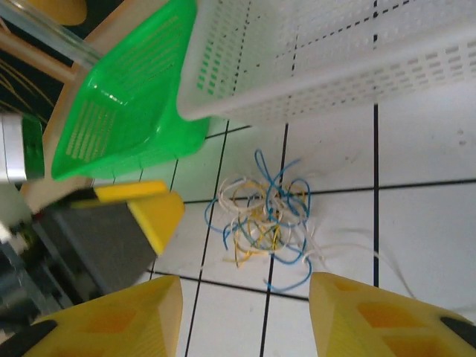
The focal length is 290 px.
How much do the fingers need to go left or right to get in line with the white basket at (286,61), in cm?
6.0 cm to the right

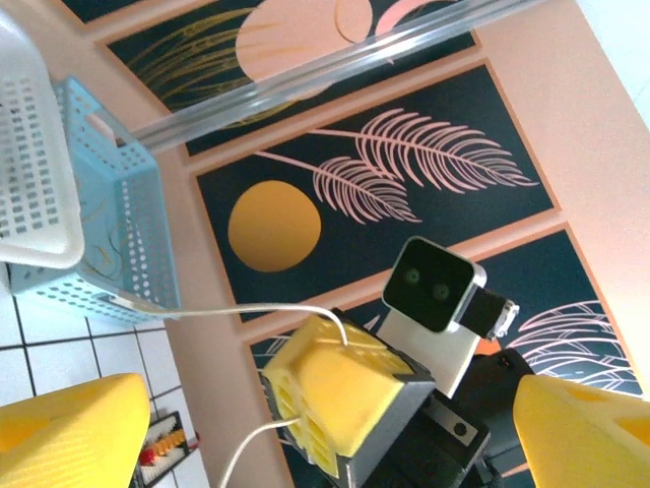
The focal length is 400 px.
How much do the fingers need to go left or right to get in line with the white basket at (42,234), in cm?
26.0 cm to the left

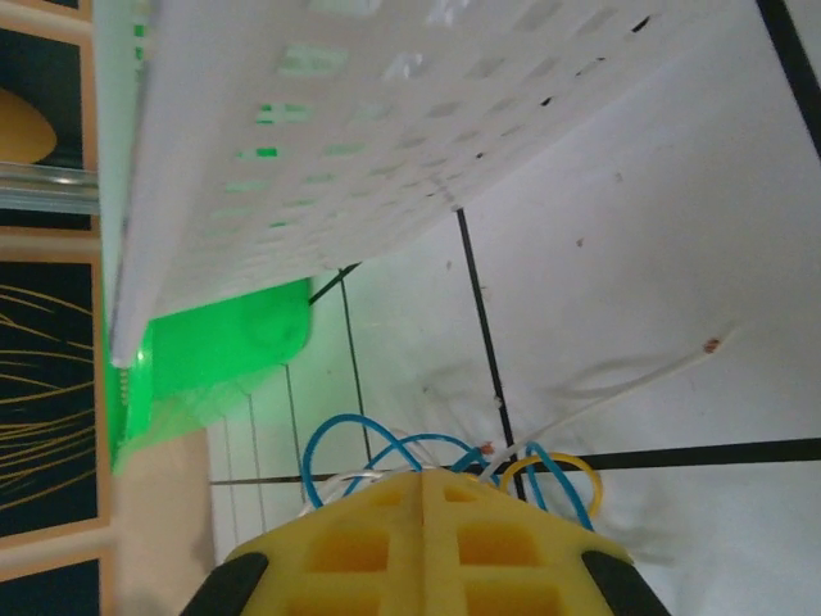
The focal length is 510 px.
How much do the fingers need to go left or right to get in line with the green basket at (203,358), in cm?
10.3 cm to the left

